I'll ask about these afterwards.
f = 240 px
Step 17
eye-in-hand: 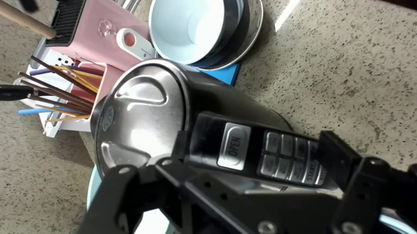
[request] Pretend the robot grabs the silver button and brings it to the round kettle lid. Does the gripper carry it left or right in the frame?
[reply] Left
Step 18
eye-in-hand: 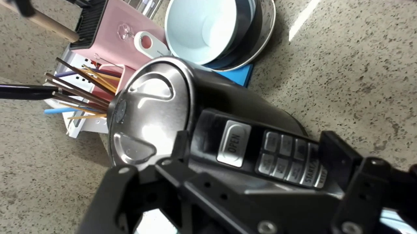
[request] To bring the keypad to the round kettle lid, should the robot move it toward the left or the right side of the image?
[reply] Left
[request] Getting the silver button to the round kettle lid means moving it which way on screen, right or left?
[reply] Left
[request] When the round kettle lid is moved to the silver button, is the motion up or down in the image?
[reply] Down
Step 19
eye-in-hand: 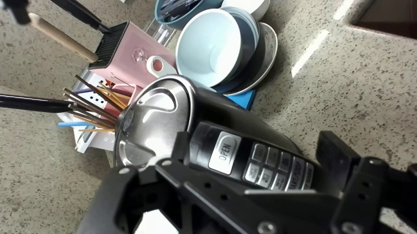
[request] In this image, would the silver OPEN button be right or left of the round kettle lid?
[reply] Right
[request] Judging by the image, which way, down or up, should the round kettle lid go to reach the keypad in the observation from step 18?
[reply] Down
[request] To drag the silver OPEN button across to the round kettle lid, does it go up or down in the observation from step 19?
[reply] Up
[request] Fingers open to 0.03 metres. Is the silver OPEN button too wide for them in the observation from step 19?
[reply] No
